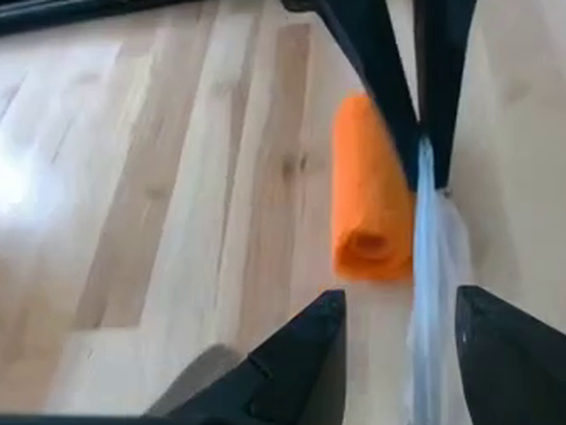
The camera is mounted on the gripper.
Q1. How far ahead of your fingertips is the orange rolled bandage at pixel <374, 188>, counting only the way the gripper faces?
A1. 17.1 centimeters.

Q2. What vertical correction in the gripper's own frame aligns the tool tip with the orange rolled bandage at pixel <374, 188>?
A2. Down by 2.6 centimeters.

